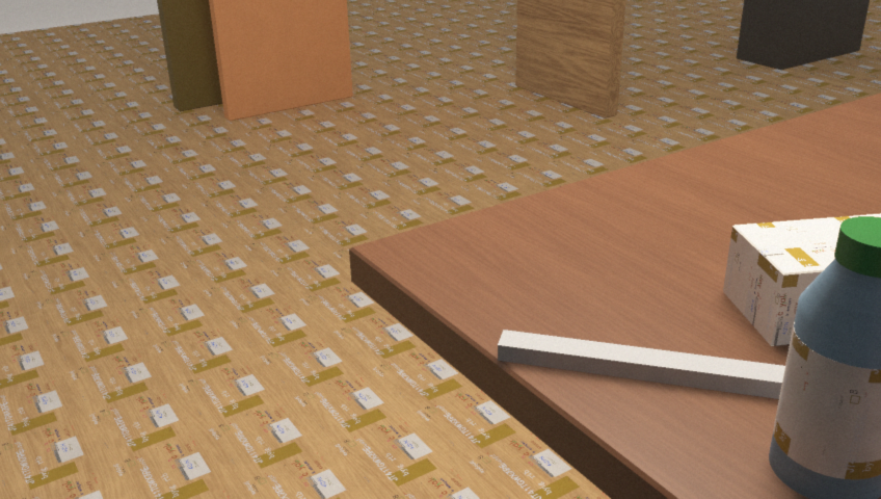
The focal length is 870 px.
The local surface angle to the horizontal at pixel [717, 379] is 89°.
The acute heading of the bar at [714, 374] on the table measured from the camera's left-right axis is 15°.
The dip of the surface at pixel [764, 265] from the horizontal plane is 89°.
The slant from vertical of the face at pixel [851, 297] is 27°.
